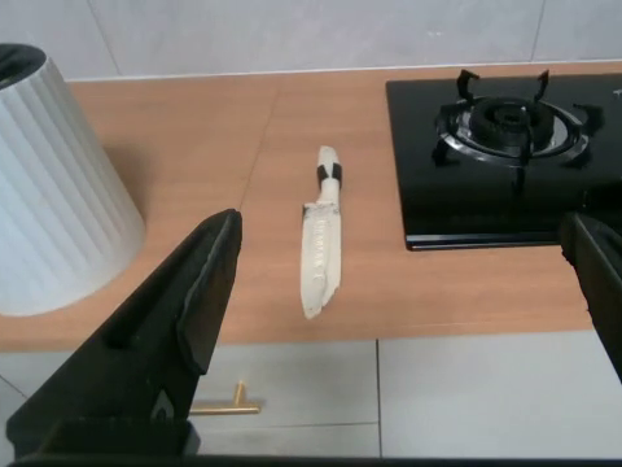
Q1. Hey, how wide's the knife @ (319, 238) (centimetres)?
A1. about 3.7 cm

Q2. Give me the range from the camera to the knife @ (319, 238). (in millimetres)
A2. about 394 mm

